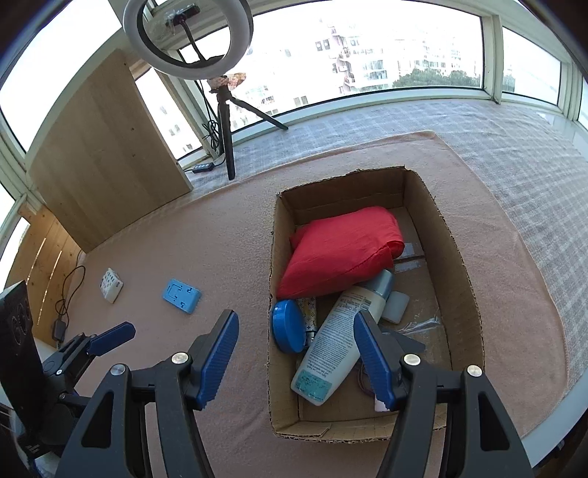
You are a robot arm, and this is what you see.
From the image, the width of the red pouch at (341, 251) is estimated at 0.105 m.
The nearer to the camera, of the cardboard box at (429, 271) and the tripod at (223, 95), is the cardboard box.
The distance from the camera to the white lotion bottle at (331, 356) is 0.175 m.
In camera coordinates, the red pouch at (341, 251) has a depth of 0.189 m.
